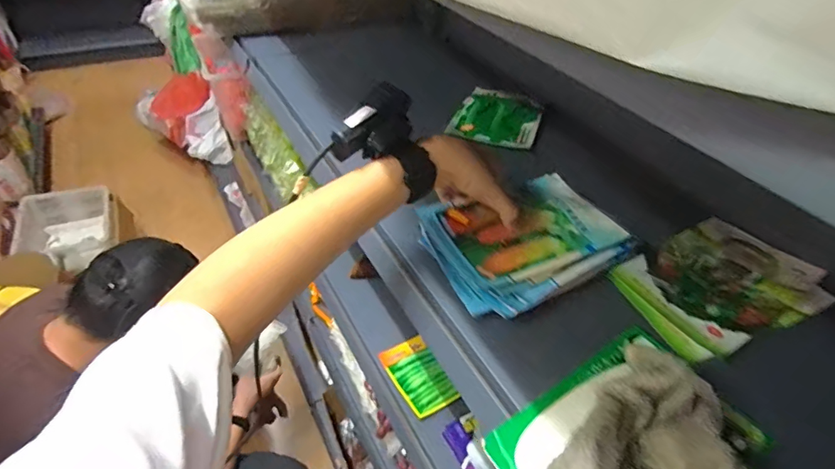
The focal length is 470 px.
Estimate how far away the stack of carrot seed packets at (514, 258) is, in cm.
45.3
